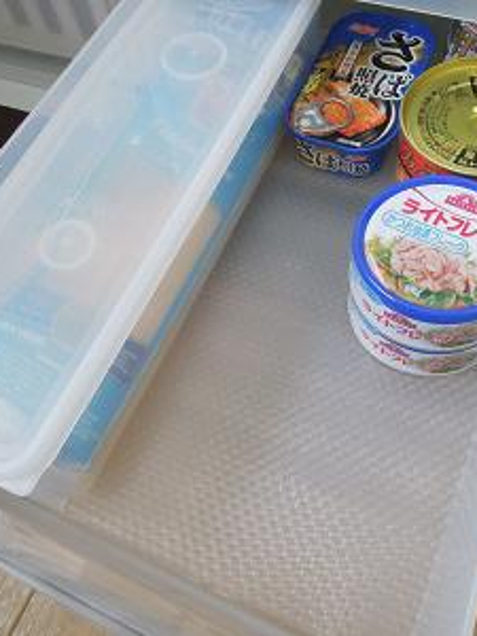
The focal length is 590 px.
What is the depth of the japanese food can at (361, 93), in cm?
35.6
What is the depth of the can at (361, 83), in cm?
35.6
